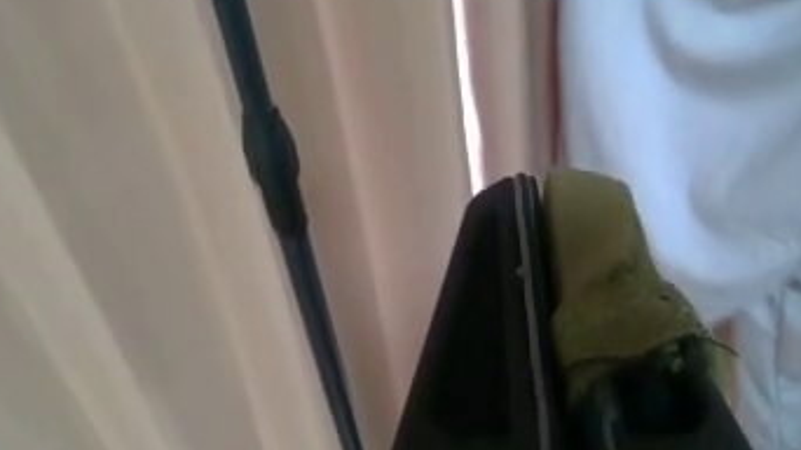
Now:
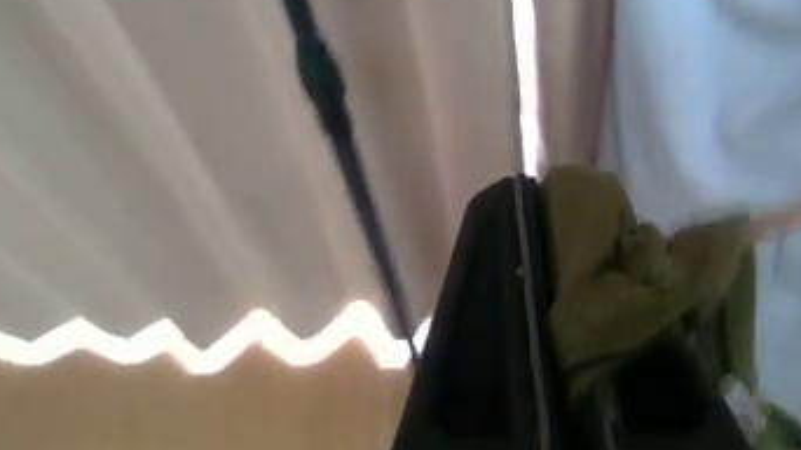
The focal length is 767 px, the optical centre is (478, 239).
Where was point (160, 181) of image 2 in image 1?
[57, 375]
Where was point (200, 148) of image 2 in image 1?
[109, 319]
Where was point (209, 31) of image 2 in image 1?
[122, 175]
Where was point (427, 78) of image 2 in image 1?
[366, 213]
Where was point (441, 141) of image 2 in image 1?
[384, 289]
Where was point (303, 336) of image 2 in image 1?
out of view
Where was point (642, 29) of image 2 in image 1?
[597, 110]
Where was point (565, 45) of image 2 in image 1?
[515, 149]
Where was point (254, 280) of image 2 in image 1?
out of view
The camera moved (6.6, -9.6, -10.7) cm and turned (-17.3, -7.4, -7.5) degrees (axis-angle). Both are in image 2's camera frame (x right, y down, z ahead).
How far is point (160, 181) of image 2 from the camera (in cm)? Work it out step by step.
Same point in image 1: (57, 375)
Lens distortion: small
Corrected for the turn = (57, 375) rotated by (17.3, 7.4, 7.5) degrees = (179, 94)
Disparity in y = 94 - 181 = -87 px
Pixels from centre = 94 - 239 = -145 px
Depth = (focal length × move down - pixels from centre × move ahead) / disparity = (767 × (-9.6) - (-145) × (-10.7)) / (-87) = (-7363.2 - 1551.5) / (-87) = -8914.7 / (-87) = 102.5 cm
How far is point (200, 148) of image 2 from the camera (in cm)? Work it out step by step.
Same point in image 1: (109, 319)
Lens distortion: small
Corrected for the turn = (109, 319) rotated by (17.3, 7.4, 7.5) degrees = (226, 46)
Disparity in y = 46 - 148 = -102 px
Pixels from centre = 46 - 239 = -193 px
Depth = (focal length × move down - pixels from centre × move ahead) / disparity = (767 × (-9.6) - (-193) × (-10.7)) / (-102) = (-7363.2 - 2065.1) / (-102) = -9428.3 / (-102) = 92.4 cm
